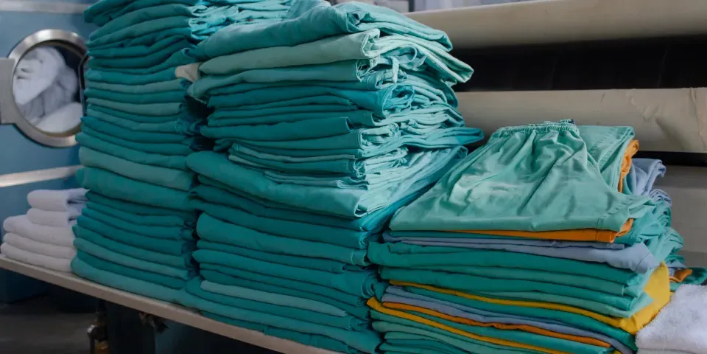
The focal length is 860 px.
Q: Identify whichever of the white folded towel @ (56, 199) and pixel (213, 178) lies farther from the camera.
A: white folded towel @ (56, 199)
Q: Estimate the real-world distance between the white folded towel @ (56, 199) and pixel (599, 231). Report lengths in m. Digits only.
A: 1.32
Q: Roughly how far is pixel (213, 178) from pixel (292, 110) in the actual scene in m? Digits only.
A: 0.22
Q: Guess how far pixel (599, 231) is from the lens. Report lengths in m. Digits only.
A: 1.27
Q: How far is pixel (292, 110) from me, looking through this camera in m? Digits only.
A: 1.52
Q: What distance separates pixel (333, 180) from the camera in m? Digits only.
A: 1.48
